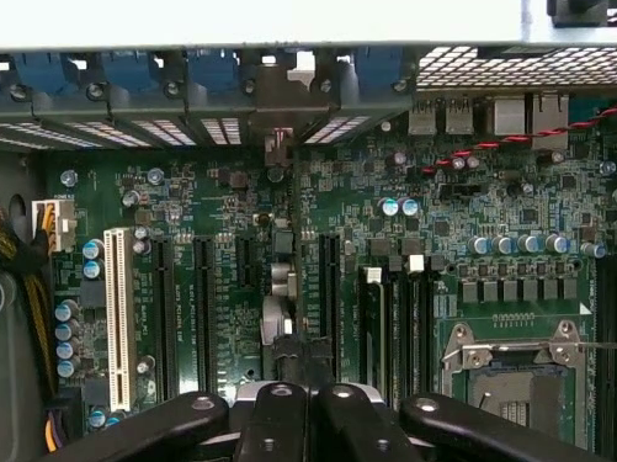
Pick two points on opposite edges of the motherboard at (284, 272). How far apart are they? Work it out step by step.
True span ~ 27.6 cm
Edges: (53, 265), (597, 283)
Span in the image = sqrt((597 - 53)**2 + (283 - 265)**2) = 544 px
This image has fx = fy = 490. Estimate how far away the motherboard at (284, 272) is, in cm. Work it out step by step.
Depth = focal length * true span / span in the image = 490 * 27.6 / 544 = 24.9 cm
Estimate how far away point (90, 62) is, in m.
0.125
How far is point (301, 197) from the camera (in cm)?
24.0
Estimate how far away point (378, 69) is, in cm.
12.1
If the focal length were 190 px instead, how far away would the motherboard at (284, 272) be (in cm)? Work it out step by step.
Depth = focal length * true span / span in the image = 190 * 27.6 / 544 = 9.6 cm
